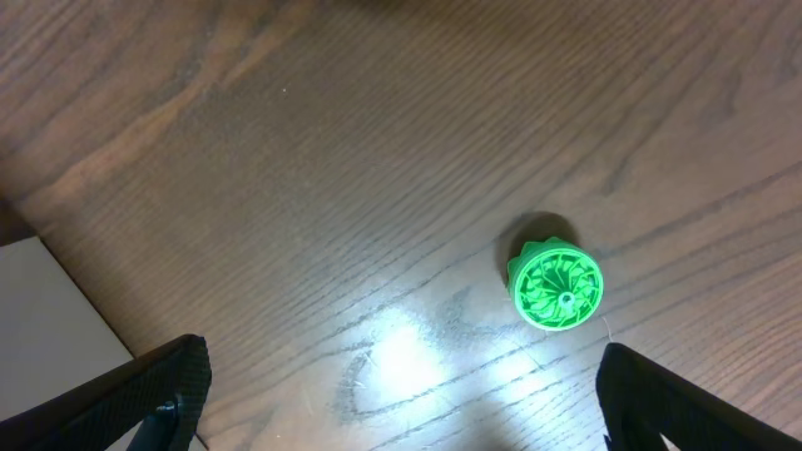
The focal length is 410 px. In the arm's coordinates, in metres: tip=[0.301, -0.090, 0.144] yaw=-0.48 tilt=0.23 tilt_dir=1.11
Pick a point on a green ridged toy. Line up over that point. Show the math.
Green ridged toy: pixel (555, 273)
Spot straight below the gripper: (400, 230)
Error right in the picture ~ 0.088 m
Error up in the picture ~ -0.020 m
Picture right, in the arm's axes = (cos(yaw), sin(yaw)) = (cos(-0.48), sin(-0.48)) = (0.887, -0.462)
Picture up, in the arm's axes = (-sin(yaw), cos(yaw)) = (0.462, 0.887)
Move = error right * picture right + error up * picture up = 0.088 * (0.887, -0.462) + (-0.020) * (0.462, 0.887) = (0.069, -0.058) m
Goal = tip + move = (0.301, -0.090) + (0.069, -0.058) = (0.370, -0.148) m
Length of the move = sqrt(0.069**2 + (-0.058)**2) = 0.090 m
Lined up before moving (within 0.02 m)? 0.090 >= 0.02, so no
